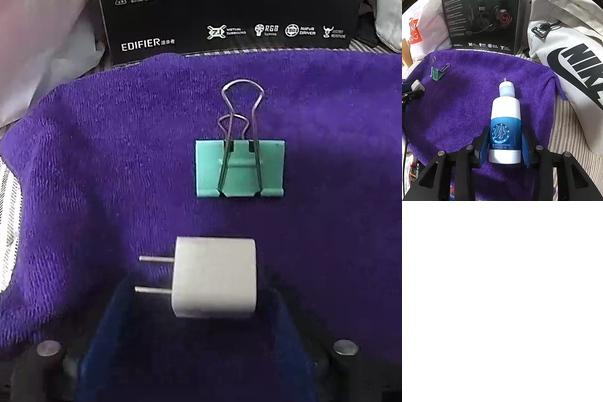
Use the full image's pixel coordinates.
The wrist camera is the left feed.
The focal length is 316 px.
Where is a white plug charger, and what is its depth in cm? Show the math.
Location: (216, 284)
Endpoints: (196, 237), (196, 318)
Apparent span = 318 − 237 = 81 px
Actual span ≈ 2.8 cm
Distance = focal length × actual span / apparent span = 316 × 2.8 / 81 = 10.9 cm
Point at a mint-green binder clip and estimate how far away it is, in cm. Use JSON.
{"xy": [239, 168], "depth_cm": 14.1}
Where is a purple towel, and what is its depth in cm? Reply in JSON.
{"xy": [381, 235], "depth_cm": 13.6}
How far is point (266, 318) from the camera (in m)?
0.117
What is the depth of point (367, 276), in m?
0.125
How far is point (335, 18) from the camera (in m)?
0.208
